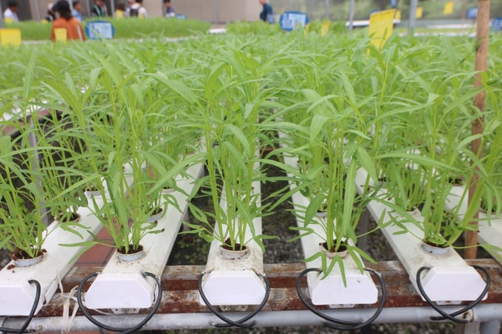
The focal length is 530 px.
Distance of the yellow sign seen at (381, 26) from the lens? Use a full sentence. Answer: The z-distance from the camera to the yellow sign seen at (381, 26) is 109.2 in.
